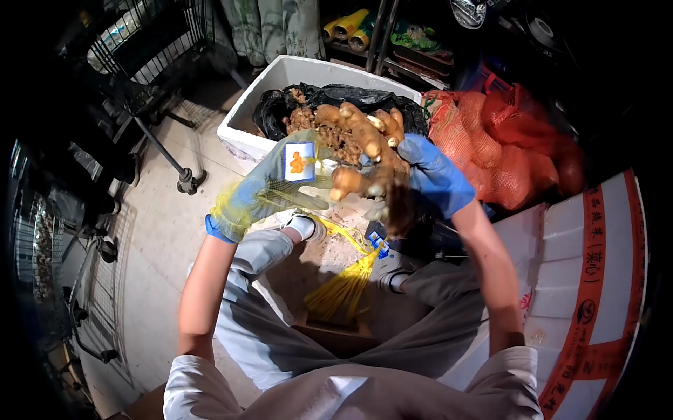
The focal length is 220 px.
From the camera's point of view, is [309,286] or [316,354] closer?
[316,354]

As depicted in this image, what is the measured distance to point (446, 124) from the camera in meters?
0.525

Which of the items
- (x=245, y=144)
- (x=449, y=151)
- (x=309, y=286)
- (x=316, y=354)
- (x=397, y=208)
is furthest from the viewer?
(x=309, y=286)

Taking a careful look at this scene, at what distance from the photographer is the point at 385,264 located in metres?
0.792

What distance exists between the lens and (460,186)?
0.825 feet

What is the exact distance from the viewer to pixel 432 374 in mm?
357

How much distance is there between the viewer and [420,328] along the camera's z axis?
0.413m

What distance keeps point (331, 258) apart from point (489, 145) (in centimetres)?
66.5

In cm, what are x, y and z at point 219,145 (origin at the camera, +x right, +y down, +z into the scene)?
(-56.2, -33.9, 90.3)

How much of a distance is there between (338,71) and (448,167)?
2.217 feet

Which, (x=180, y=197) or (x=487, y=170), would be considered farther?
(x=180, y=197)

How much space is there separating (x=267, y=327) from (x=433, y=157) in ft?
1.541

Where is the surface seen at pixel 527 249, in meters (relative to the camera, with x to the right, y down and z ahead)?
(0.508, 0.091, 0.391)

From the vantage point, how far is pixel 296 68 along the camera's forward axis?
721 millimetres

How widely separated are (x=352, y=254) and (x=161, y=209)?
0.897 m

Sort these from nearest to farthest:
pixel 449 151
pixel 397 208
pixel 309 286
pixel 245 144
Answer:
1. pixel 397 208
2. pixel 449 151
3. pixel 245 144
4. pixel 309 286

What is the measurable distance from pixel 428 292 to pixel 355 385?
40.2cm

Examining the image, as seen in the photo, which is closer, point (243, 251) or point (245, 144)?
point (243, 251)

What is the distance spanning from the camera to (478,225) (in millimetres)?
252

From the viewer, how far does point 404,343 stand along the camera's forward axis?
15.81 inches

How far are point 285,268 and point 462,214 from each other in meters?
0.636

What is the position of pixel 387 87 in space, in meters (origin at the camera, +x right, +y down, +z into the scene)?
(0.191, -0.466, 0.671)

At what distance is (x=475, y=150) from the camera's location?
50.2cm
